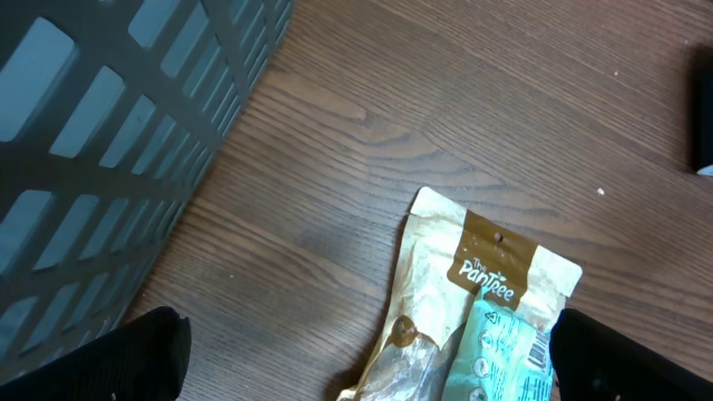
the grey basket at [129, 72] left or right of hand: left
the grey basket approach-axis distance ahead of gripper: 48 millimeters
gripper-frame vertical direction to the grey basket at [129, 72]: up
